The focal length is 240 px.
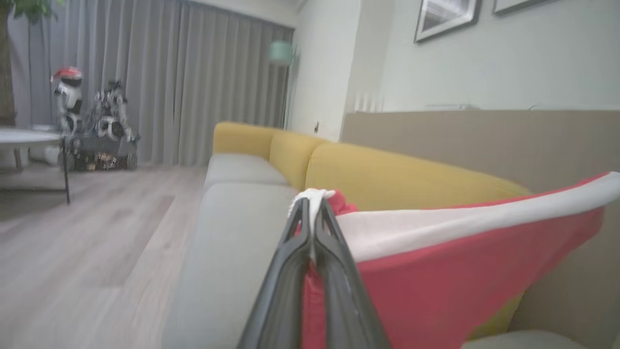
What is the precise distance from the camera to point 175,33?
2902mm

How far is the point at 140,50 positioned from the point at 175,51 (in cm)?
39.4

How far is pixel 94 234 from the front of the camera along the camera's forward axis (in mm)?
1264

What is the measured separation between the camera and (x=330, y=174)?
1204mm

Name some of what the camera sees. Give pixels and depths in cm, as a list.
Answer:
- grey sofa seat (227, 232): 77.4 cm

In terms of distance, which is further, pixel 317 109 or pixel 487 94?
pixel 317 109

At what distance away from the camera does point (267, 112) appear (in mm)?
3518

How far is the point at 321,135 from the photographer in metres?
2.15

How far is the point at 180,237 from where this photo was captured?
1.39 meters

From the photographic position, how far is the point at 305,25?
9.310 feet

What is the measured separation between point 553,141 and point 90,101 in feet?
13.07

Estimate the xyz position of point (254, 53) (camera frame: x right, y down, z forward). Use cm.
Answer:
(-78.0, -184.6, 328.1)

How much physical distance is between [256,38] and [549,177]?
3.60 metres

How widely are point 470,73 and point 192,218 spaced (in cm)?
188.1

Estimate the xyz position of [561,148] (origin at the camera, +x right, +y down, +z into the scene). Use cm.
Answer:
(67.3, -9.7, 60.1)

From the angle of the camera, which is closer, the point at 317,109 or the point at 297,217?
the point at 297,217

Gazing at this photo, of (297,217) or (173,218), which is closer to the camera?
(297,217)

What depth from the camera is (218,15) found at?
3.03m
